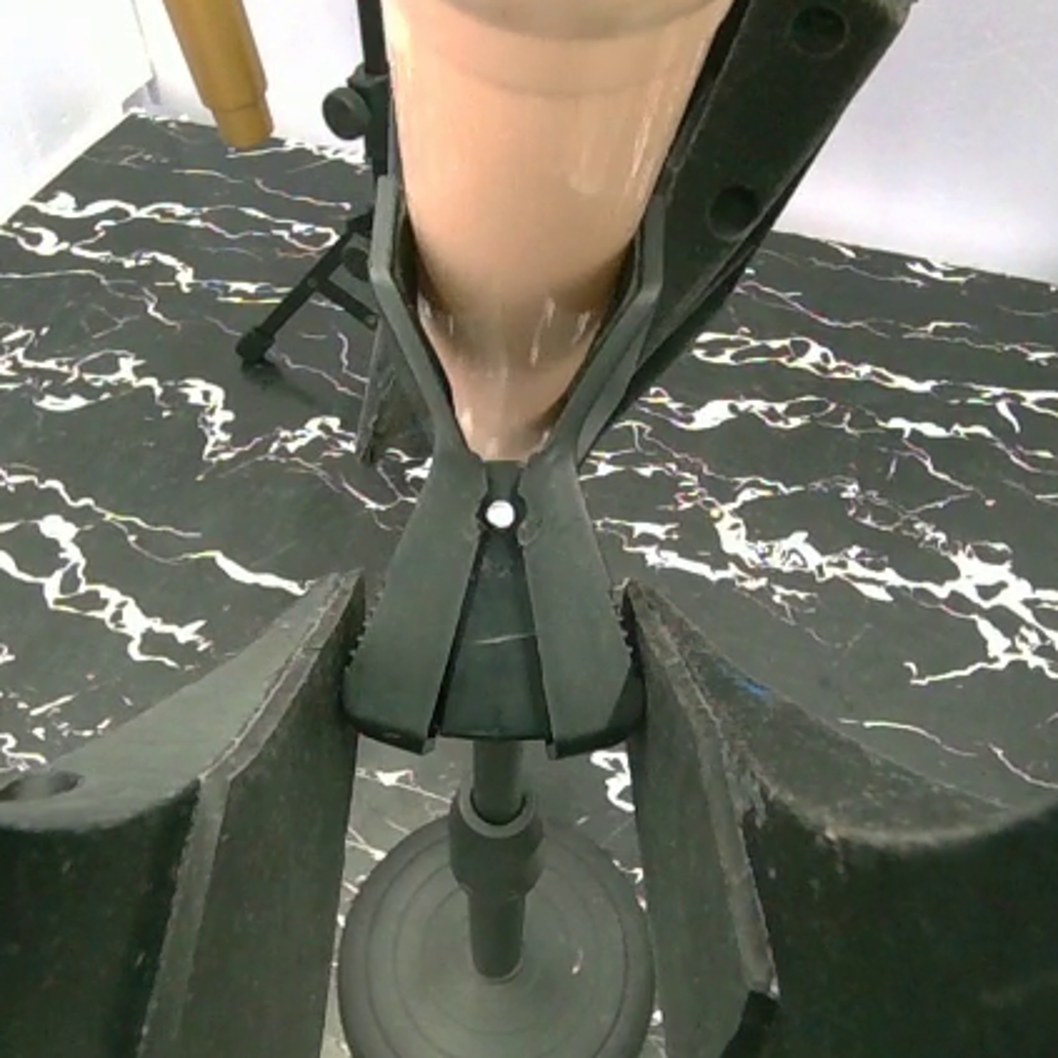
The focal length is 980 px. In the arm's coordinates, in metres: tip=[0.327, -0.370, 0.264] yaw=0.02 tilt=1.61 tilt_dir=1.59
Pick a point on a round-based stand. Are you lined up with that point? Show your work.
Round-based stand: at (421, 1016)
Where the gripper would land, going straight down: (494, 605)
Offset right in the picture ~ -0.026 m
Offset up in the picture ~ 0.002 m
Picture right, in the arm's axes = (cos(yaw), sin(yaw)) = (cos(0.02), sin(0.02)) = (1.000, 0.020)
Picture up, in the arm's axes = (-sin(yaw), cos(yaw)) = (-0.020, 1.000)
Move = offset right * picture right + offset up * picture up = -0.026 * (1.000, 0.020) + 0.002 * (-0.020, 1.000) = (-0.026, 0.001) m
Target = tip + move = (0.327, -0.370) + (-0.026, 0.001) = (0.301, -0.369) m
Distance to move = sqrt((-0.026)**2 + 0.001**2) = 0.026 m
Lined up (within 0.02 m)? 0.026 >= 0.02, so no
